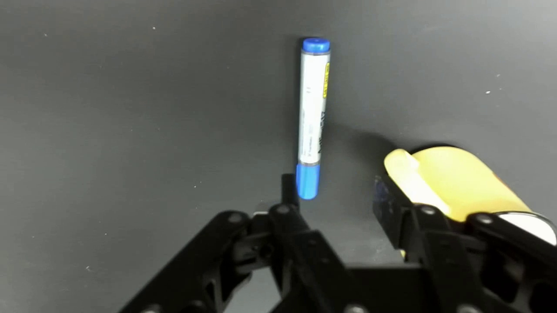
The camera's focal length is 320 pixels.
Prompt: Does moving the mug to the image centre require increasing its x-coordinate?
Response: no

Prompt: Which side, left or right, should the arm veer to deliberately nudge the mug?
Response: right

